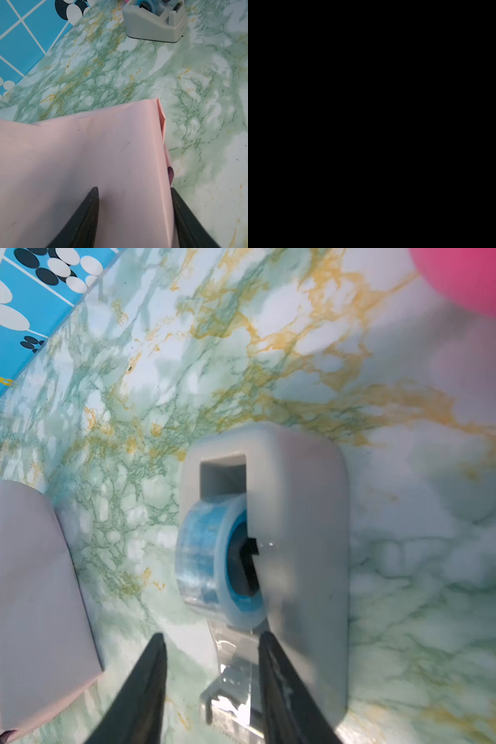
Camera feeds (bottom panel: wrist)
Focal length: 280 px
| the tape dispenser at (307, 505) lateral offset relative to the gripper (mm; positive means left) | -34 |
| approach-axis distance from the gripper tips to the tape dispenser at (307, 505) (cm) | 2.1 |
